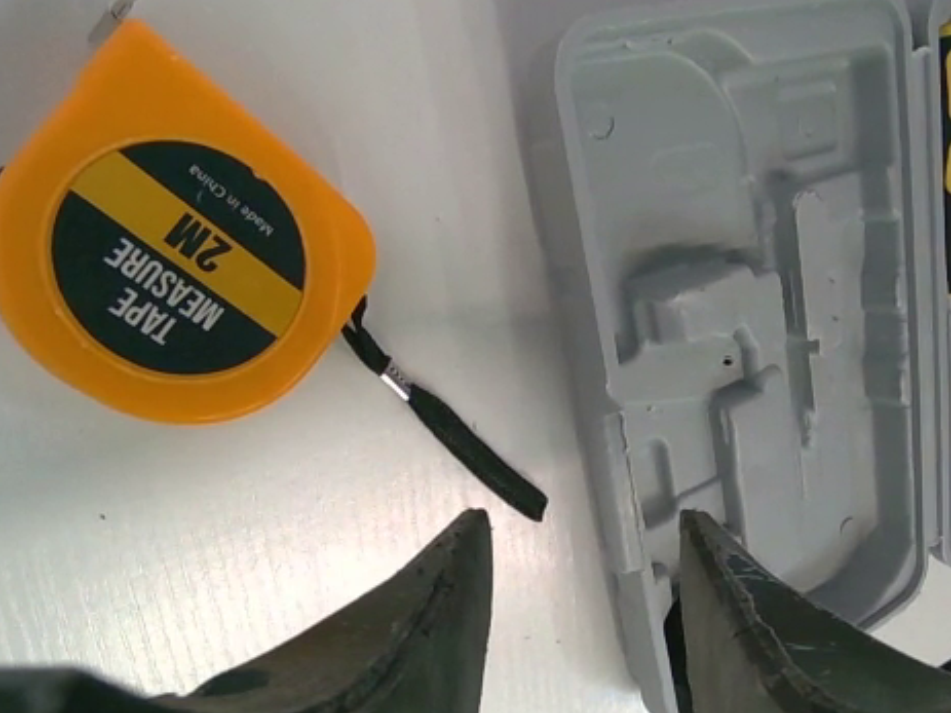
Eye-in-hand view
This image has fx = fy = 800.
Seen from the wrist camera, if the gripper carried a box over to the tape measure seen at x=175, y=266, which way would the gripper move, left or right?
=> Left.
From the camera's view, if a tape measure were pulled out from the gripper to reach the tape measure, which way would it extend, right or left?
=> Left.
